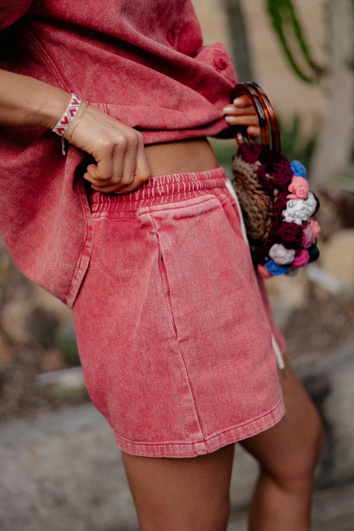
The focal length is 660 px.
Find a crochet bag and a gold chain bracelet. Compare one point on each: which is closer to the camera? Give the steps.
Crochet bag: at (272, 194), depth ≈ 91.0 cm
Gold chain bracelet: at (77, 121), depth ≈ 80.1 cm
Comparison: 80.1 < 91.0
Closer to the camera: gold chain bracelet
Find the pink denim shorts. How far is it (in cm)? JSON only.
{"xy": [175, 320], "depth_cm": 80.9}
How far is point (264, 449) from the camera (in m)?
1.024
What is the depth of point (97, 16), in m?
0.805
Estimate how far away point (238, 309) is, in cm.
85.1
